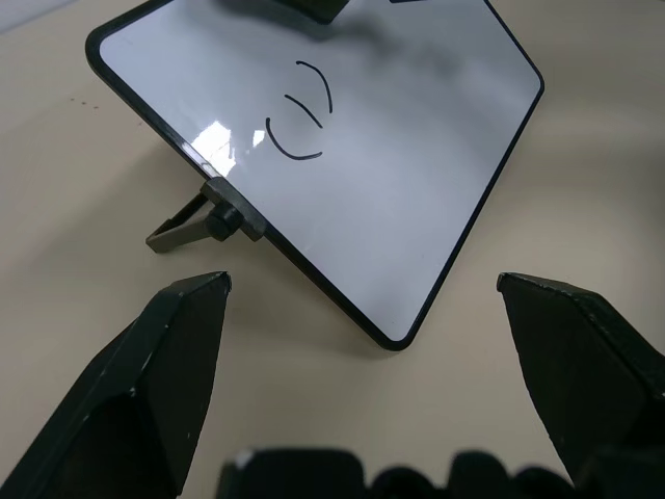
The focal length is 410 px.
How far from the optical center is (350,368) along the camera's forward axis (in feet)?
0.673

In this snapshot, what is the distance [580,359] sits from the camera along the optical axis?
72 millimetres

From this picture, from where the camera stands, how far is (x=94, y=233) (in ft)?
0.822

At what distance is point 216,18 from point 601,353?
20.3 cm

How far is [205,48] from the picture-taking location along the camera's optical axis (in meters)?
0.186

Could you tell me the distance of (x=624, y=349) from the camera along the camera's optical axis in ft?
0.212

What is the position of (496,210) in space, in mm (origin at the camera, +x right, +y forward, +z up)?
(103, 264, 26)

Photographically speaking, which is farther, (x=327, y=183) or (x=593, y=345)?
(x=327, y=183)

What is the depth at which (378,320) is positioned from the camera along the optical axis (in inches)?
8.00

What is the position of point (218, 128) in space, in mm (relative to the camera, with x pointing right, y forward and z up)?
(-51, 182, 55)

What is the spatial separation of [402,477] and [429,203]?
0.654 feet

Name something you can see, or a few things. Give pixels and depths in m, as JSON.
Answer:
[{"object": "drawings", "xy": [306, 109], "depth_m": 0.209}]

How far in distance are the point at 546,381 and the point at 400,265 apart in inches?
5.38

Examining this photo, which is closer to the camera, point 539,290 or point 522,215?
point 539,290

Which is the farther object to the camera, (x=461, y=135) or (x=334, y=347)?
(x=461, y=135)

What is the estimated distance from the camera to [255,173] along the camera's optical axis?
18.7 centimetres

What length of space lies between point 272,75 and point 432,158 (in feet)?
0.346

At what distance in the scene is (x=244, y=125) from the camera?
18.9cm
